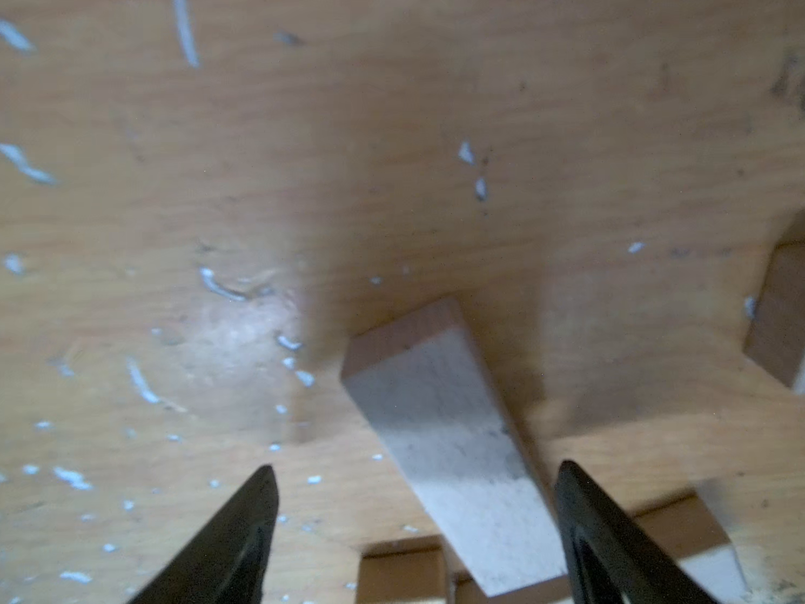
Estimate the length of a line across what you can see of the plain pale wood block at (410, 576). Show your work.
Actual size ≈ 3.0 cm
Opposite edges: (358, 576), (448, 576)
Size in the image = 448 − 358 = 90 px
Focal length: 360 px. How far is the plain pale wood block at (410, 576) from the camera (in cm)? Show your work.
Distance from the camera = focal length × actual size ÷ size in the image = 360 × 3.0 ÷ 90 = 12.0 cm
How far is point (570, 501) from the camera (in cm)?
8.7
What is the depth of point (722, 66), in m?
0.068
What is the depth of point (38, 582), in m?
0.128
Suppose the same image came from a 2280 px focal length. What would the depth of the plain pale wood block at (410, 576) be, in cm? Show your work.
Distance from the camera = focal length × actual size ÷ size in the image = 2280 × 3.0 ÷ 90 = 76.0 cm
